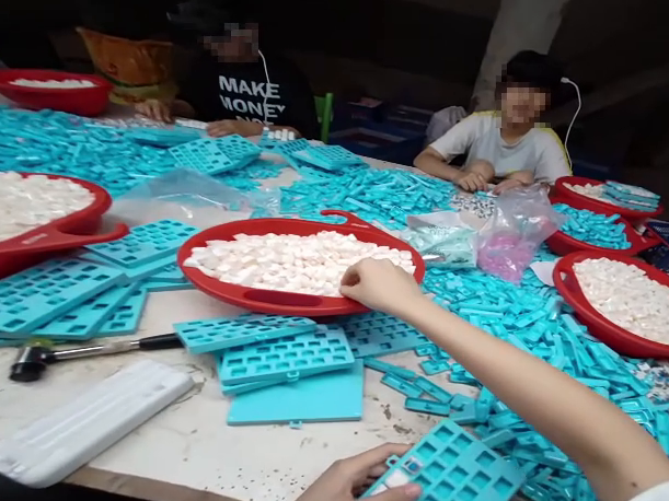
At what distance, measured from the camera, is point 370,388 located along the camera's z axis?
1.361 ft

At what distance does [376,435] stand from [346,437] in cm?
3.2

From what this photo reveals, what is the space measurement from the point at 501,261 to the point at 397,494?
52.8 cm

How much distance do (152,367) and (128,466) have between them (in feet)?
0.415

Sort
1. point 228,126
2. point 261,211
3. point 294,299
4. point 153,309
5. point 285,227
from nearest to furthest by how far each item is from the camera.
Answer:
1. point 294,299
2. point 153,309
3. point 285,227
4. point 261,211
5. point 228,126

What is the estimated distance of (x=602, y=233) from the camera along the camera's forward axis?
70.2 cm

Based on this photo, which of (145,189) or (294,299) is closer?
(294,299)

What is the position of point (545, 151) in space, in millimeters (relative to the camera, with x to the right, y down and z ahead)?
(715, -462, 1136)

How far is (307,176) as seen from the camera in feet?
3.482

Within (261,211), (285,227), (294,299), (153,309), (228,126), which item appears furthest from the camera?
(228,126)

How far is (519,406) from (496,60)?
8.938ft

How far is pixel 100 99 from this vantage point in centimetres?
141.7

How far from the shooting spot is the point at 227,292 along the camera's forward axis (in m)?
0.459

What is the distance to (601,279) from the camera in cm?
51.6

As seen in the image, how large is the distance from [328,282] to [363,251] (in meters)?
0.103

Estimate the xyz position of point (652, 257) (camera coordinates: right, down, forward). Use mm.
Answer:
(809, 8, 733)

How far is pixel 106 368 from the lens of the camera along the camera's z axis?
0.473 metres

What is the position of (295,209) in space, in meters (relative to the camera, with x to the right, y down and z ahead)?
(-0.079, -0.121, 0.888)

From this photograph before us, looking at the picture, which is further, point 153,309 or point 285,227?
point 285,227

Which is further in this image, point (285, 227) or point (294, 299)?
point (285, 227)

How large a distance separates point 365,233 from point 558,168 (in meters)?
0.927

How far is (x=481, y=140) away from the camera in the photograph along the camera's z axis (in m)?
1.235

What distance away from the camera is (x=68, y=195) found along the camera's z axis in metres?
0.685
